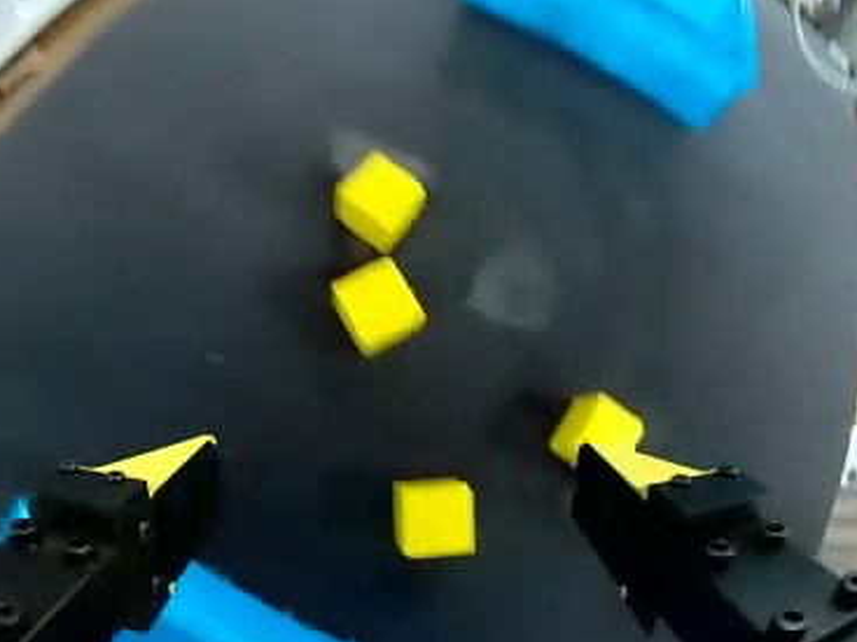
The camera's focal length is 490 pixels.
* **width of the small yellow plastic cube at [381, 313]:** 3.3 centimetres.
